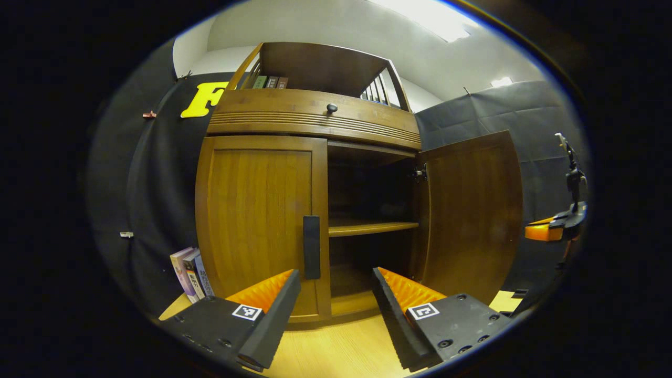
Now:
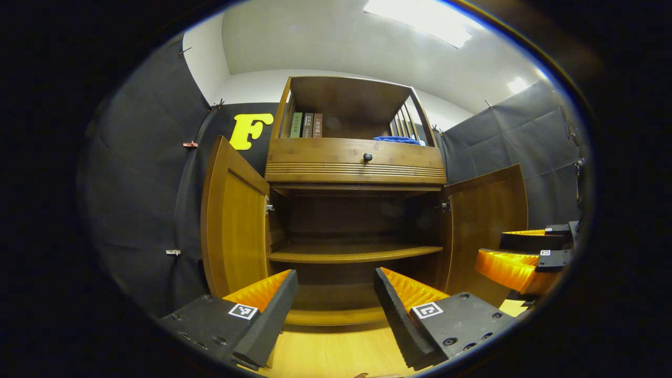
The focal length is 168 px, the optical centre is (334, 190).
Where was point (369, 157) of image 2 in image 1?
[334, 109]
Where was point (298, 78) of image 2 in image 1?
[271, 43]
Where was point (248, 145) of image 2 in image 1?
[205, 111]
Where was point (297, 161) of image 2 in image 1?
[247, 111]
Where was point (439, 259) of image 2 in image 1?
[414, 236]
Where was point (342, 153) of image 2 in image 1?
[302, 103]
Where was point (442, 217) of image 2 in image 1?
[416, 187]
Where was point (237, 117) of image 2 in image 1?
[200, 86]
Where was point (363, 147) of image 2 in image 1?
[327, 100]
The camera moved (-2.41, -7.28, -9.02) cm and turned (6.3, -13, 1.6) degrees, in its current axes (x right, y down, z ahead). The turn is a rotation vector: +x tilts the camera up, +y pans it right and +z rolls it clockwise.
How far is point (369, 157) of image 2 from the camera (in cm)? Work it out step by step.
In image 1: (334, 109)
Lens distortion: too large to triangulate
Depth by eye ≈ 45.7 cm
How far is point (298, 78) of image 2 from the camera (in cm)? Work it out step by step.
In image 1: (271, 43)
Lens distortion: too large to triangulate
Depth by eye ≈ 60.8 cm
